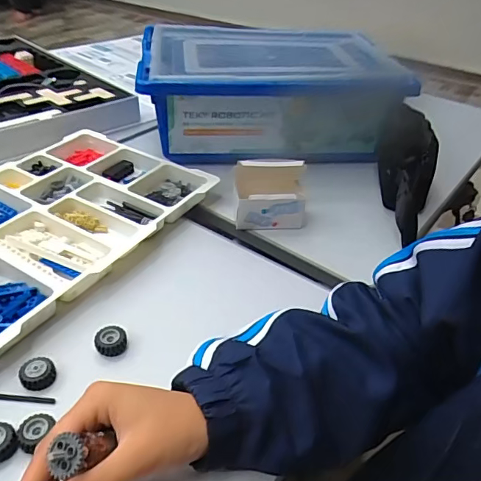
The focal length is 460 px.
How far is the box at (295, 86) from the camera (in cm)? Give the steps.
Edges: (135, 90), (421, 90)
Physical size ≈ 48.0 cm
Size in pixels = 421 − 135 = 286 px
Distance from the camera = focal length × physical size ÷ size in pixels = 460 × 48.0 ÷ 286 = 77.2 cm
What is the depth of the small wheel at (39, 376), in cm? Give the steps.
Edges: (18, 373), (56, 373)
Physical size ≈ 3.4 cm
Size in pixels = 56 − 18 = 38 px
Distance from the camera = focal length × physical size ÷ size in pixels = 460 × 3.4 ÷ 38 = 41.2 cm
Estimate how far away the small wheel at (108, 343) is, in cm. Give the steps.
Edges: (93, 340), (127, 340)
Physical size ≈ 3.3 cm
Size in pixels = 127 − 93 = 34 px
Distance from the camera = focal length × physical size ÷ size in pixels = 460 × 3.3 ÷ 34 = 44.6 cm
